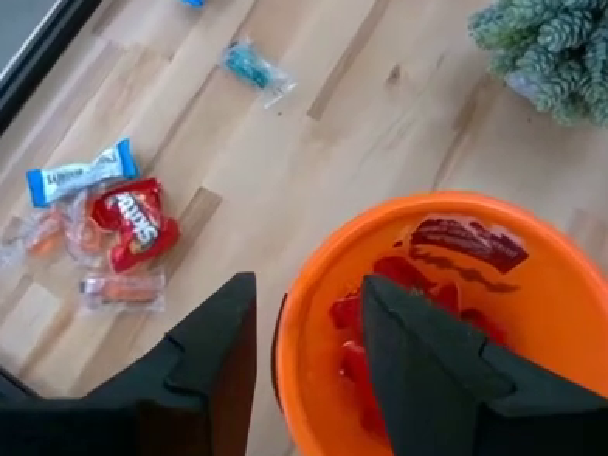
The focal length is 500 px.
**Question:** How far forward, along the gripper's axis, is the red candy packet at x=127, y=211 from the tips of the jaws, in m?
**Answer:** approximately 0.261 m

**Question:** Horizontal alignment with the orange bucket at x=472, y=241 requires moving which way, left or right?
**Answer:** right

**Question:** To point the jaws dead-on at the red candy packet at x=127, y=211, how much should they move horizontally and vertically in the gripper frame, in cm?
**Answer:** left: 11.5 cm / down: 7.7 cm

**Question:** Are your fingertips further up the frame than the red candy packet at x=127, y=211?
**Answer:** no

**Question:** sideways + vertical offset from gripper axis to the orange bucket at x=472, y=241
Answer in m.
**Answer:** right: 0.105 m / down: 0.058 m

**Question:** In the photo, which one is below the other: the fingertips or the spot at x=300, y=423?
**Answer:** the spot at x=300, y=423

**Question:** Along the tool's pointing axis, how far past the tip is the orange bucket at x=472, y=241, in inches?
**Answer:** approximately 6.3 in

